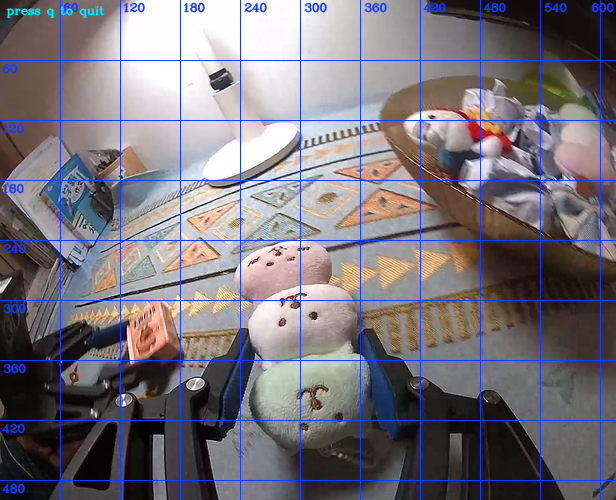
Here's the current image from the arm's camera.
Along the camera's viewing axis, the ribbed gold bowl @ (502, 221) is 7.9cm out.
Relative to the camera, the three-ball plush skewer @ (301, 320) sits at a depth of 10.1cm.
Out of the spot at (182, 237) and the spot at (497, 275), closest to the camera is the spot at (497, 275).
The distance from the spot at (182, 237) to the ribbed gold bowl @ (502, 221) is 30.7cm.
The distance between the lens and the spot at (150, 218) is 36.5cm.
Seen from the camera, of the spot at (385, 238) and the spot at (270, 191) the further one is the spot at (270, 191).
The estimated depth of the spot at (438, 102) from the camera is 20.1cm.
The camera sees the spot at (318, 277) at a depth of 12.6cm.
